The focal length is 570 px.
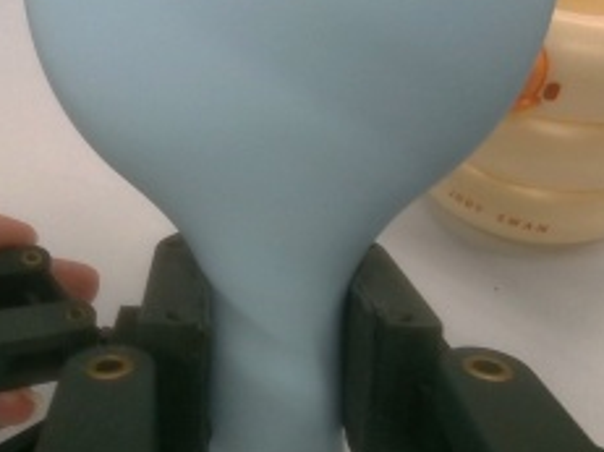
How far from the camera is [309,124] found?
0.245 feet

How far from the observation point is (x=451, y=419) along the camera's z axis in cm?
6.8

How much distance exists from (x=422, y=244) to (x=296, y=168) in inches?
7.05

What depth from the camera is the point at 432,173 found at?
0.08 meters

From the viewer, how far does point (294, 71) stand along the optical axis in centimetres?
7.1

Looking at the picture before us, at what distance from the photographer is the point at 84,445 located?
2.06 inches

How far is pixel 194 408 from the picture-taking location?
0.240 feet

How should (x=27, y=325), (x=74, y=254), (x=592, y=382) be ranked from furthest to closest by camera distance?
1. (x=74, y=254)
2. (x=592, y=382)
3. (x=27, y=325)

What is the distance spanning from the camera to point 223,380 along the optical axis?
0.276ft

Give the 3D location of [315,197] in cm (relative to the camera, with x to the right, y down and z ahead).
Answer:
(0.2, -0.4, 7.9)

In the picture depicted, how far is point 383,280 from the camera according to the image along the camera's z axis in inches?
3.44

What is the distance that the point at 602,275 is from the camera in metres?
0.24

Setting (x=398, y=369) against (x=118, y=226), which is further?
(x=118, y=226)

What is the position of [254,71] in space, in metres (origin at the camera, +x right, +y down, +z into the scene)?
(-0.006, -0.019, 0.071)

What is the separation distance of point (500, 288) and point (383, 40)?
182 millimetres

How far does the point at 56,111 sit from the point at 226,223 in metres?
0.28

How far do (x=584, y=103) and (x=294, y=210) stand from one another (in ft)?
0.44

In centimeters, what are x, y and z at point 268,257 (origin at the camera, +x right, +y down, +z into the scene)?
(-0.5, 0.4, 8.2)

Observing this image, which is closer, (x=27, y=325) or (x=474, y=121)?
(x=474, y=121)

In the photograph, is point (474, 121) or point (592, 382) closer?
point (474, 121)

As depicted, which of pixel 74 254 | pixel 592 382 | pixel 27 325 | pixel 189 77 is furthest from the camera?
pixel 74 254

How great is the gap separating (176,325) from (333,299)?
0.03 m

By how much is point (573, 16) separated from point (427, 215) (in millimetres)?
103
